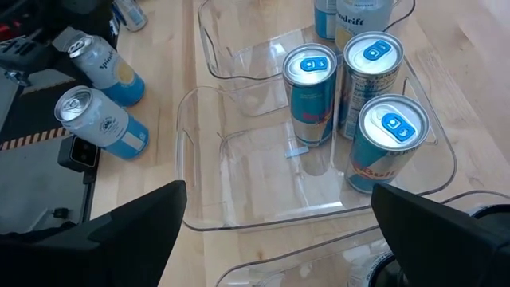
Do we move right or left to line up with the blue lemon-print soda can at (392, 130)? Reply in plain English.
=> For alignment with the blue lemon-print soda can at (392, 130), the direction of travel is right.
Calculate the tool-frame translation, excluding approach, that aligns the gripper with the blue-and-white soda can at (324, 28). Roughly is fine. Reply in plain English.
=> To center the blue-and-white soda can at (324, 28) on the tool axis, the gripper moves 93 millimeters right and 84 millimeters up.
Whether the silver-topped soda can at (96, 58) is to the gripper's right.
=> no
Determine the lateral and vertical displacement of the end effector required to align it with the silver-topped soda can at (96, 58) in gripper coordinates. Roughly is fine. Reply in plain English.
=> To line the gripper up with the silver-topped soda can at (96, 58) in its own frame, it should move 242 millimeters left and 42 millimeters up.
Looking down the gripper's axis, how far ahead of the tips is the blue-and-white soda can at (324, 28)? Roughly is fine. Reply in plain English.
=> Counting only the direction the gripper points, the blue-and-white soda can at (324, 28) is ahead of the jaw tips by 341 millimeters.
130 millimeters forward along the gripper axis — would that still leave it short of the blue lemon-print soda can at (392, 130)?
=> no
